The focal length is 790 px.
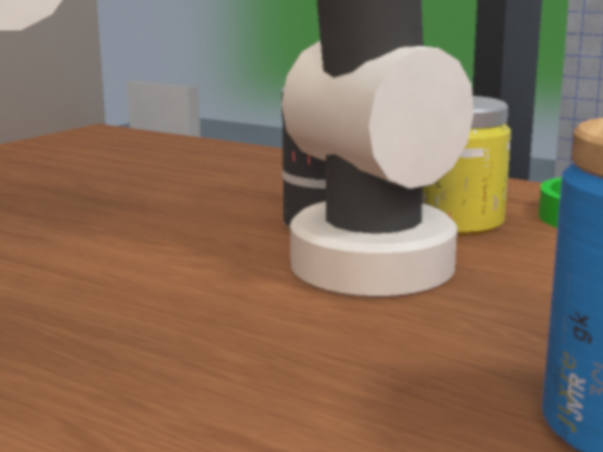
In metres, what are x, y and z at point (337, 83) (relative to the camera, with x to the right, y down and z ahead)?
(0.021, -0.084, 0.459)

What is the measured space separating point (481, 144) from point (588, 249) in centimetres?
27.5

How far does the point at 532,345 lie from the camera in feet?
1.361

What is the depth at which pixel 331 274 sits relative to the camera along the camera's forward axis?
1.561 ft

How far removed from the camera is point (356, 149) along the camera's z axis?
0.452 m

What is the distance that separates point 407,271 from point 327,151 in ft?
0.292

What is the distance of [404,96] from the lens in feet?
1.451

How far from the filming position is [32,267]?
53.2cm

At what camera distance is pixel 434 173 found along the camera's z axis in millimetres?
471

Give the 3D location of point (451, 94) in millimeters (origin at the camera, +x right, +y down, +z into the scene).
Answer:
(89, -79, 462)

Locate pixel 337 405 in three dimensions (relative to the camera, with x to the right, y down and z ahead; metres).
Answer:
(0.016, 0.082, 0.361)

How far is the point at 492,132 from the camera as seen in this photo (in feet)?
1.847

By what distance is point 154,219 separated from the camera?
2.072 ft

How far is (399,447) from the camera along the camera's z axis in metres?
0.329
